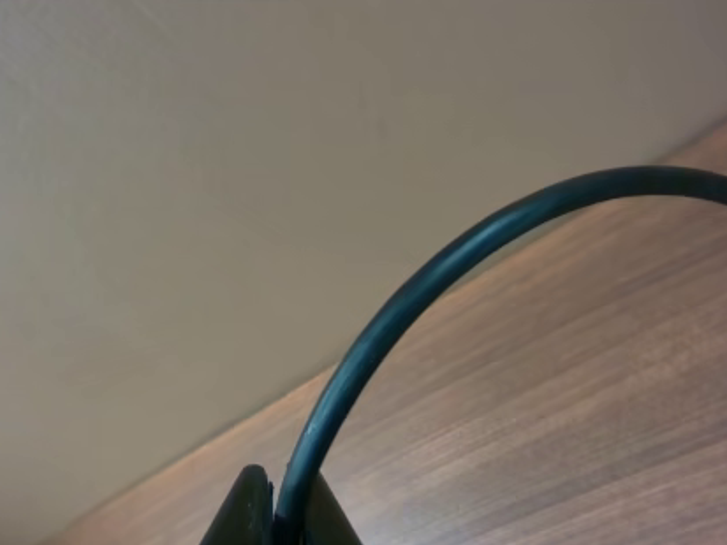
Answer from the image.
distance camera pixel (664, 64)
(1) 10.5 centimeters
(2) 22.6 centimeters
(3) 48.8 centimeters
3
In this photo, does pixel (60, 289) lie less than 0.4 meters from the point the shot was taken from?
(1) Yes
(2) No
2
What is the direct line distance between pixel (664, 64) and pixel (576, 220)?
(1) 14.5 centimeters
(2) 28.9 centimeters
1
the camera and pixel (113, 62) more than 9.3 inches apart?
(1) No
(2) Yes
2
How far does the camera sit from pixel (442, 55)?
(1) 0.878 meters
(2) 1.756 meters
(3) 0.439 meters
3
